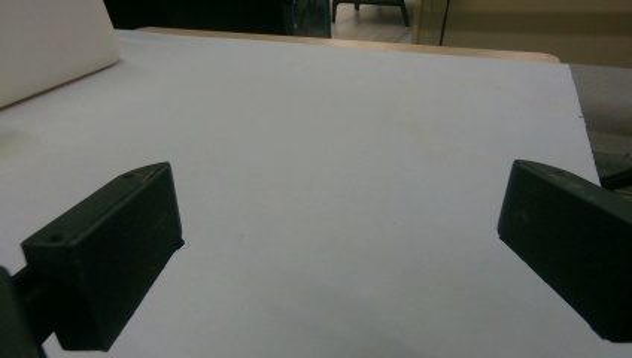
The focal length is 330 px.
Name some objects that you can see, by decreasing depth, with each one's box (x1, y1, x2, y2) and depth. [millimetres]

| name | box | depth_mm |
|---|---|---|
| white paper sheet | [0, 0, 119, 107] | 368 |
| white paper sheet | [0, 31, 632, 358] | 199 |

